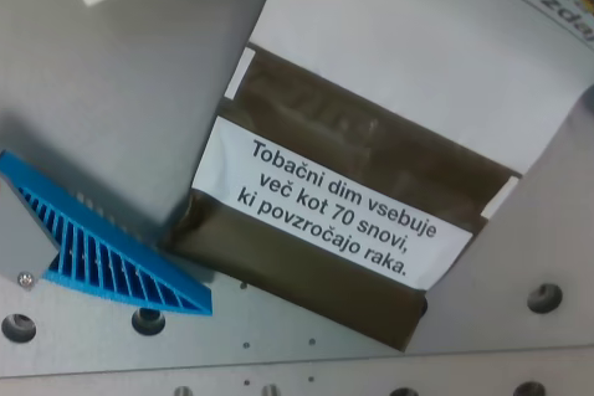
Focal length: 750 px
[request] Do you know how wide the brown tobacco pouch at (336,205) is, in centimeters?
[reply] Approximately 14.0 cm.
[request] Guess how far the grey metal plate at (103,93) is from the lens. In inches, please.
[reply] I'd say 14.0 in.
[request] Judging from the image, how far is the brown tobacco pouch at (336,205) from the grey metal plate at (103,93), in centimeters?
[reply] 12.3 cm or so.
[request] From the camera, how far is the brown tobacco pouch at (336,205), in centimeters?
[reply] It's roughly 36.9 cm from the lens.
